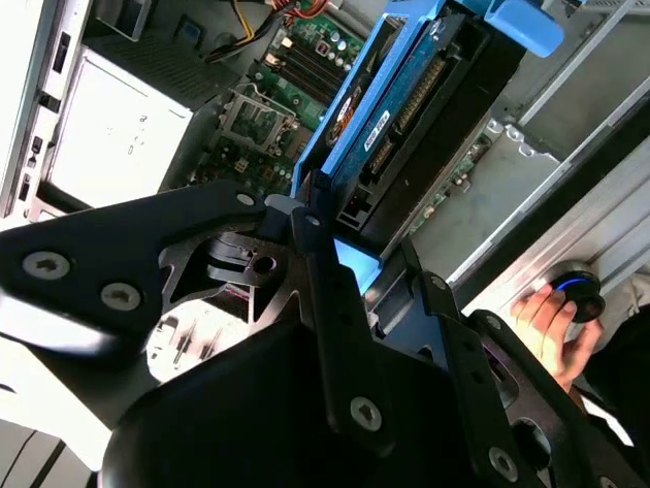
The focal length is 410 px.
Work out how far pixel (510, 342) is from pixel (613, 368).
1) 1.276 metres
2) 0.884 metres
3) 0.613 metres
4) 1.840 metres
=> 2) 0.884 metres
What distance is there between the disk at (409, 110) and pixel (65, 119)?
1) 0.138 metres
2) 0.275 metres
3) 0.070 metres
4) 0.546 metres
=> 2) 0.275 metres
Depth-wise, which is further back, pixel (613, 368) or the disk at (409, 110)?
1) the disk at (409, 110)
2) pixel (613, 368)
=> 2) pixel (613, 368)
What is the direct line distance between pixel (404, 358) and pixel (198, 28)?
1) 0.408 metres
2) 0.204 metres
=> 1) 0.408 metres
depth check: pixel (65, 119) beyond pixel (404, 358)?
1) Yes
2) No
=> 1) Yes
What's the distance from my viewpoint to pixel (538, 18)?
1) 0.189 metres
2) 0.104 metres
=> 2) 0.104 metres
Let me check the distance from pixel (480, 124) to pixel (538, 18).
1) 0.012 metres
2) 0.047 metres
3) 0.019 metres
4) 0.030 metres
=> 4) 0.030 metres
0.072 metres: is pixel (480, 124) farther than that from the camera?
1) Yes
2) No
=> 1) Yes
